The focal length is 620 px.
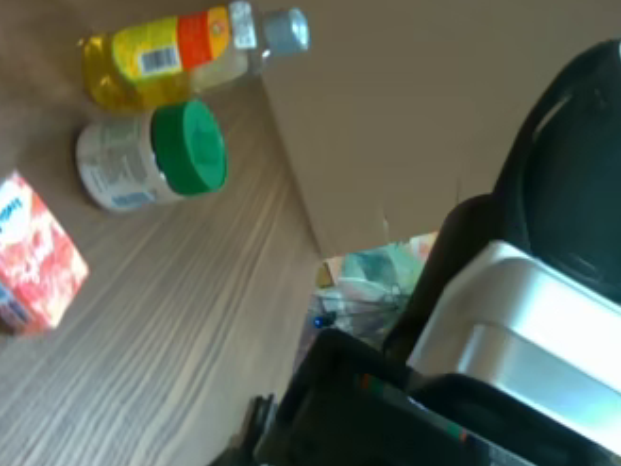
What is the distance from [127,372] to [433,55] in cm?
57.3

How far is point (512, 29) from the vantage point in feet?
2.564

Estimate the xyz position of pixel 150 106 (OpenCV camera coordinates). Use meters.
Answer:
(-0.119, -0.095, 0.497)

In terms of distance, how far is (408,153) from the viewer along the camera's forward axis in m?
0.890

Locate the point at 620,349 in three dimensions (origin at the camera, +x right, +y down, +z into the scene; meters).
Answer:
(0.049, 0.019, 0.090)

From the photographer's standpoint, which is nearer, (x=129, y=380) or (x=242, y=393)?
(x=129, y=380)

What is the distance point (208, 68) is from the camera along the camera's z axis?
470 mm

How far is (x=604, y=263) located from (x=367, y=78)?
2.336 ft

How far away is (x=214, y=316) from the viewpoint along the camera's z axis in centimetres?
59.6

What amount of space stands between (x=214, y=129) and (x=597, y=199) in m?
0.354

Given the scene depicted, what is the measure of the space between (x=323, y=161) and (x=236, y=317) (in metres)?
0.347

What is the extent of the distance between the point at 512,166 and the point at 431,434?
0.092m

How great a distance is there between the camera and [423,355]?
10.7 cm

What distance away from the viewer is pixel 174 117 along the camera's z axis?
0.435 meters

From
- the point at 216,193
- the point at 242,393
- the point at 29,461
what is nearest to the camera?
the point at 29,461

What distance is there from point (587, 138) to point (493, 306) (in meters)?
0.089

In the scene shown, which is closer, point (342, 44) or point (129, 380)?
point (129, 380)

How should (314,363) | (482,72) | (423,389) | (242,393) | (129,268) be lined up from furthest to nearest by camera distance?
(482,72) > (242,393) > (129,268) > (314,363) > (423,389)

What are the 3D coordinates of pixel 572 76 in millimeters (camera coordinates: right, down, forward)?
(75, -45, 168)

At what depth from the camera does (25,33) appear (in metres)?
0.434

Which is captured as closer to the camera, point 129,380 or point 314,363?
point 314,363

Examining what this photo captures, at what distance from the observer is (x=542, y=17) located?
2.519 feet

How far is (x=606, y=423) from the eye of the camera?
0.286 ft
